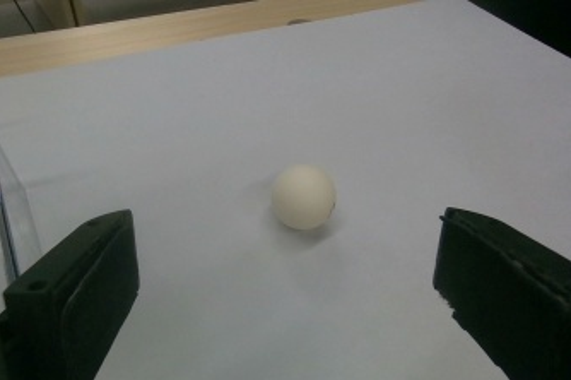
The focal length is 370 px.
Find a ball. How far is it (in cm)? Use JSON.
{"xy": [301, 195], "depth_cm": 21.4}
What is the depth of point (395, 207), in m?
0.26
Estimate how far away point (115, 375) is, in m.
0.17
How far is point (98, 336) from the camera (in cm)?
7.4
